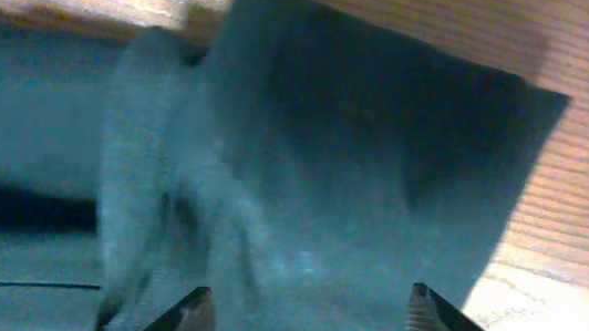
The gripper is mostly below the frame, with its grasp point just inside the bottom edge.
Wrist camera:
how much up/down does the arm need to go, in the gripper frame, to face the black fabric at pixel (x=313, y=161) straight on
up by 0.016m
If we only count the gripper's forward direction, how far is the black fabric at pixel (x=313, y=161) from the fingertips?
around 0.072m
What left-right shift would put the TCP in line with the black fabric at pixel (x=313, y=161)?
right by 0.002m
